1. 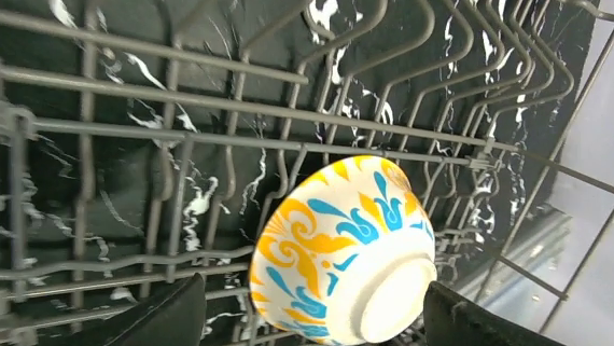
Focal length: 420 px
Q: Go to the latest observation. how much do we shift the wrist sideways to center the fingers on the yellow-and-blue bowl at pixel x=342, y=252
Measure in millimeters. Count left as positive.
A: -13
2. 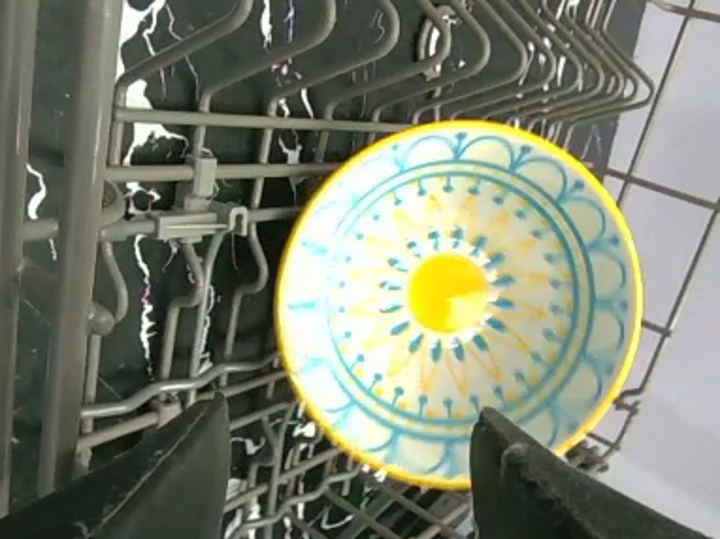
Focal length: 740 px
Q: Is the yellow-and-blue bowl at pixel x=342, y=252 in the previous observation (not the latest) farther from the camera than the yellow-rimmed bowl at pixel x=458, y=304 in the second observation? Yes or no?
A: No
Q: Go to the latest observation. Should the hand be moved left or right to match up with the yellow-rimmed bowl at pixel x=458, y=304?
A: right
